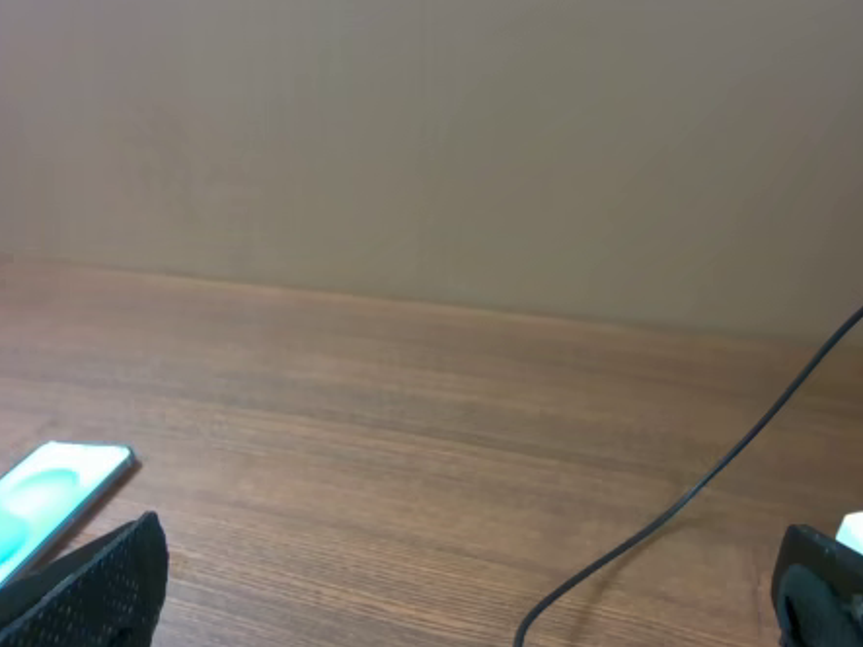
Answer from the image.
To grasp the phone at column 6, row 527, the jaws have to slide left.
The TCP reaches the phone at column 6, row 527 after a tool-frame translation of 26.0 cm left, 17.8 cm down and 19.6 cm forward.
